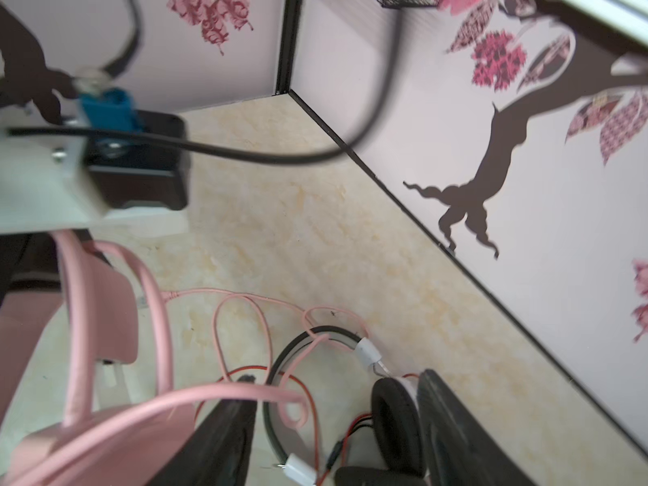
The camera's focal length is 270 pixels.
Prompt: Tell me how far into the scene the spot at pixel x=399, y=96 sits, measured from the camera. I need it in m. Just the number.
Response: 0.569

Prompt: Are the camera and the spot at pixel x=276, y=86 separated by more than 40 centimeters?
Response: yep

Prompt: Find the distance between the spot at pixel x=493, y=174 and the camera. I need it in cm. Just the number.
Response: 50.1

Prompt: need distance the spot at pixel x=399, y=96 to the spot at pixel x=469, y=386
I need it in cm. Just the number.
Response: 53.5

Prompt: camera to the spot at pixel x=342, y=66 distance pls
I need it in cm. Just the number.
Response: 64.3

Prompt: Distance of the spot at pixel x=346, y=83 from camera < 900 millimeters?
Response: yep

